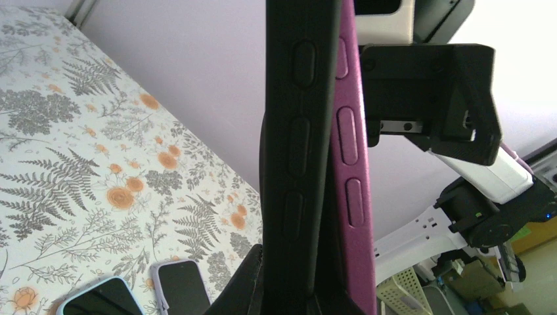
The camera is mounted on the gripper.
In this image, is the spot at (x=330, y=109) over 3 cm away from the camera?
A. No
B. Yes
B

